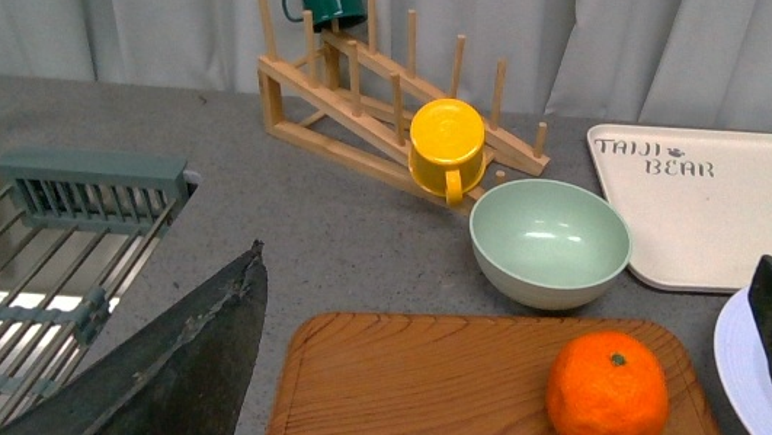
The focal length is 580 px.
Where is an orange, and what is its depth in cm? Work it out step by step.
Position in the image: (606, 403)
Edge pixels: (547, 397), (668, 397)
Apparent size = 668 - 547 = 121 px
True size: about 7.3 cm
Distance = focal length * true size / apparent size = 580 * 7.3 / 121 = 35.0 cm
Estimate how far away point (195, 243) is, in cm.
54.1
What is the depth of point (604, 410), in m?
0.341
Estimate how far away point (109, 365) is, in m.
0.070
